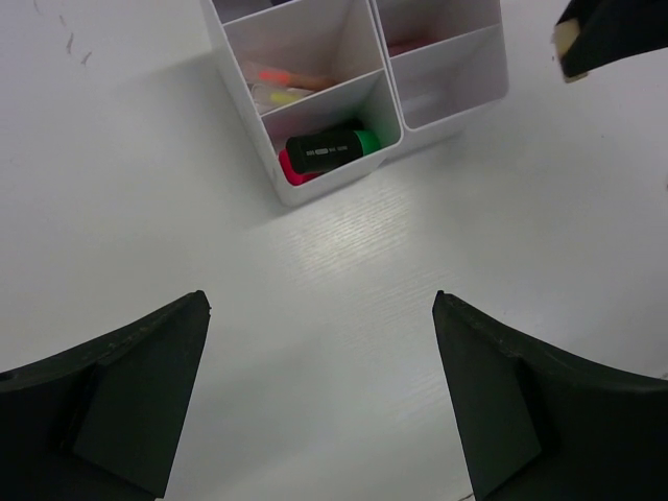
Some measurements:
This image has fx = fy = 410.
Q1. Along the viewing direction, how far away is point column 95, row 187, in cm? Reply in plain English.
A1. Approximately 33 cm.

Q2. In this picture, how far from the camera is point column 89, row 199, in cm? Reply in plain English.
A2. Roughly 32 cm.

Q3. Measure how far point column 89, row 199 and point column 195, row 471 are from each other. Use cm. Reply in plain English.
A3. That's roughly 23 cm.

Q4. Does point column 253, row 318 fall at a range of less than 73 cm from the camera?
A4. Yes

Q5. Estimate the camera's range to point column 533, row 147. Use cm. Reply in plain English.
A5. It's roughly 39 cm from the lens.

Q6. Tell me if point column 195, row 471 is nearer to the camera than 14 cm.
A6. No

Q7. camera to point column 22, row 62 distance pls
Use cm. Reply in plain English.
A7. Roughly 33 cm.

